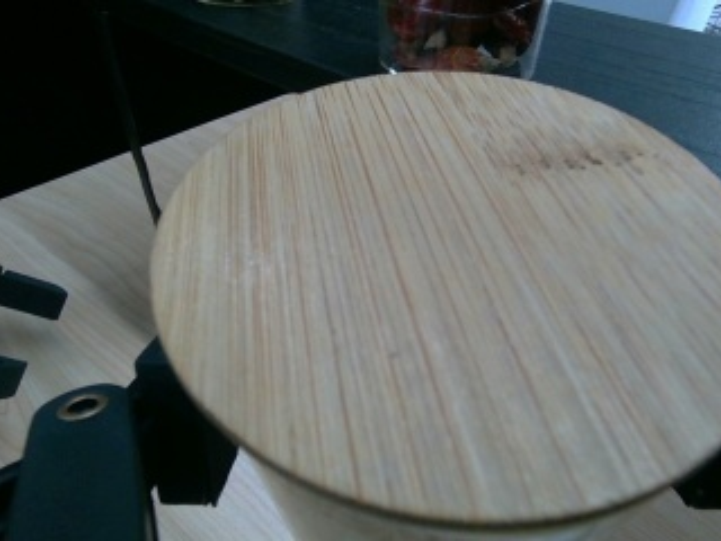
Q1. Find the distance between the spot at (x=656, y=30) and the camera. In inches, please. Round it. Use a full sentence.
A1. In this image, the depth of the spot at (x=656, y=30) is roughly 10 in.

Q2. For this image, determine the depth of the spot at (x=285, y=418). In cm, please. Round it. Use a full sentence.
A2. The spot at (x=285, y=418) is at a depth of 6 cm.

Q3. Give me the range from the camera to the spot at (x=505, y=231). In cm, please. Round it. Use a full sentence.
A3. The camera sees the spot at (x=505, y=231) at a depth of 8 cm.

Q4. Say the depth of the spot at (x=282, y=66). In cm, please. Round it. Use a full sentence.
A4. In camera coordinates, the spot at (x=282, y=66) has a depth of 20 cm.

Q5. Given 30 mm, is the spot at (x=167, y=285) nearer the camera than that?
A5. nope

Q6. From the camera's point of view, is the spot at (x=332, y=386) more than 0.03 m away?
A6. yep

